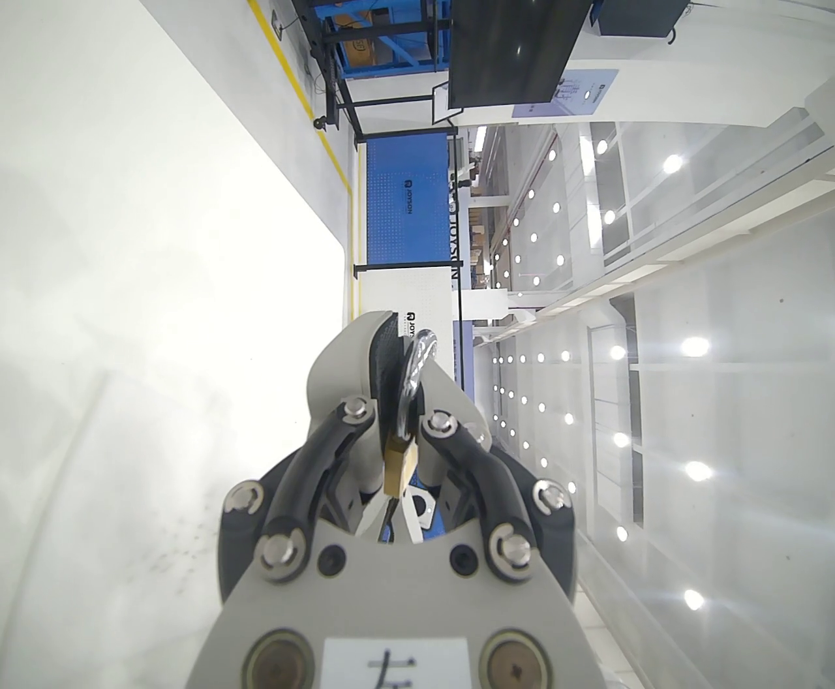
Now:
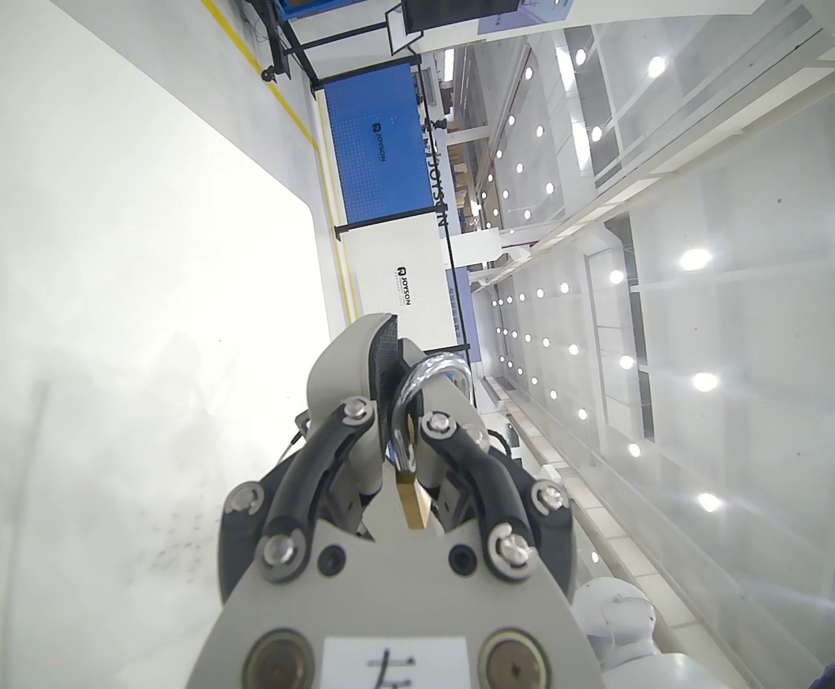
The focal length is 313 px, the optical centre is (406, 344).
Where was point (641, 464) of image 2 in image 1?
[627, 550]
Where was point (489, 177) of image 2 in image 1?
[504, 242]
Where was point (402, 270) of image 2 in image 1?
[411, 315]
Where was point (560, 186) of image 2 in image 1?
[570, 259]
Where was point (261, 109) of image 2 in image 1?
[308, 152]
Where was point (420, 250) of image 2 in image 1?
[431, 299]
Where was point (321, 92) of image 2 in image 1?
[363, 146]
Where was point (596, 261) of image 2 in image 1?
[599, 334]
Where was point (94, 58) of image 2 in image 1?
[199, 99]
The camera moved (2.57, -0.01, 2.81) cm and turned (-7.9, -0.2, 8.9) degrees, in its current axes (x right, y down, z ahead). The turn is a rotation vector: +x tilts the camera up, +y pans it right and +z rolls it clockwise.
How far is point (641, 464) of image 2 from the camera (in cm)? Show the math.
Same point in image 1: (627, 550)
Lens distortion: too large to triangulate
Estimated depth: about 532.5 cm
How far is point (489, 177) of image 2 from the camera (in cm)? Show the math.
Same point in image 1: (504, 242)
Lens distortion: small
With the camera's turn undone = (504, 242) rotated by (7.9, 0.2, -8.9) degrees = (490, 176)
Shift in x = 490 - 489 = 1 px, too small to triangulate
Estimated depth: about 744.2 cm
